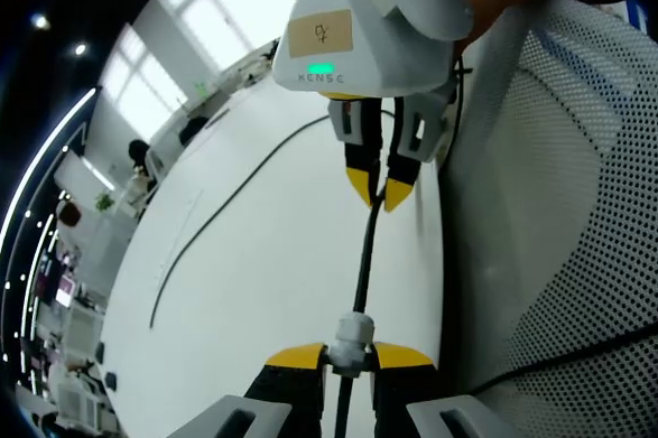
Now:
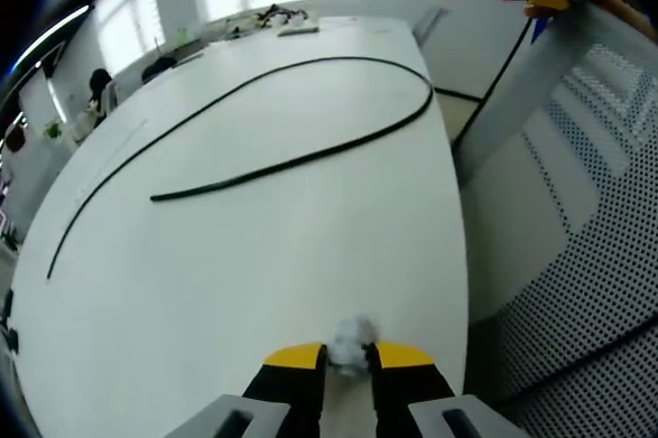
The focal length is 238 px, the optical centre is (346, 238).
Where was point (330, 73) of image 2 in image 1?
hidden
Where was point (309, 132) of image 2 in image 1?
[331, 188]
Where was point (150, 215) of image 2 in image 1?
[234, 271]
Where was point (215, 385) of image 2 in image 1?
hidden
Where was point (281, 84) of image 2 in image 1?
[304, 141]
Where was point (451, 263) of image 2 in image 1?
[431, 274]
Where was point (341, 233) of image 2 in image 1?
[357, 265]
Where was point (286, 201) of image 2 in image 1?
[322, 248]
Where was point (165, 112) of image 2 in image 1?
[217, 180]
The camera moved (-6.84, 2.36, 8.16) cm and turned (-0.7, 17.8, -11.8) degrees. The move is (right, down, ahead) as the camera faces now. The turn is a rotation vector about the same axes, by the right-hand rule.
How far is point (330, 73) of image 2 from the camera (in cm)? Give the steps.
In image 1: hidden, so can't triangulate
Depth: about 34.2 cm
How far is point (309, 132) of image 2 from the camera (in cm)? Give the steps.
In image 1: (331, 188)
Lens distortion: too large to triangulate
Depth: about 23.3 cm
